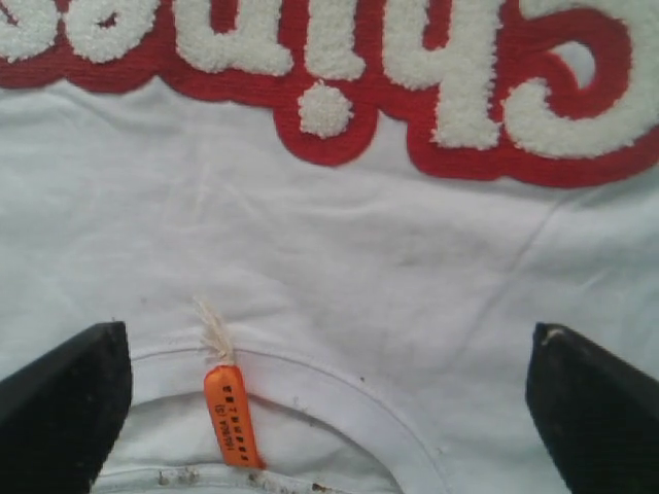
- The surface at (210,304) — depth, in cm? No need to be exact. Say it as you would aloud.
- Twenty centimetres.
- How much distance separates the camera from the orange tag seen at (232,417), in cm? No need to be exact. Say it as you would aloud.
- Nineteen centimetres.
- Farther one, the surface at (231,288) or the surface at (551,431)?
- The surface at (231,288).
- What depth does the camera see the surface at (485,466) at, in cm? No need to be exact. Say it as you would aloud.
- Twenty centimetres.
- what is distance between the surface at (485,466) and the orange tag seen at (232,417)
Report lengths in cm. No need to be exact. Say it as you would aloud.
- Ten centimetres.
